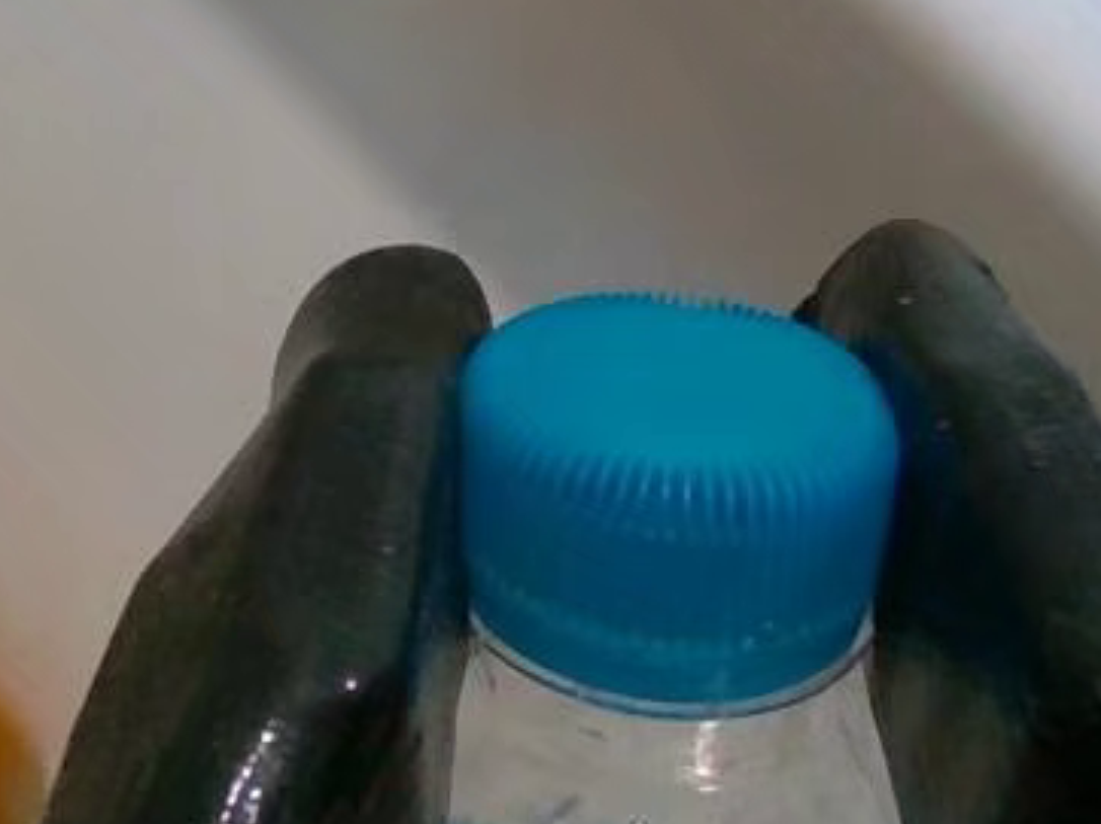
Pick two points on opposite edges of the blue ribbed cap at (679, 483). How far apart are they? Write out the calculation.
Physical span ≈ 2.6 cm
Opposite edges: (679, 302), (679, 703)
Span in pixels = 703 - 302 = 401 px
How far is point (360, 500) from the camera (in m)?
0.063
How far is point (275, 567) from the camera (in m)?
0.060
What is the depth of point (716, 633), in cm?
7.0
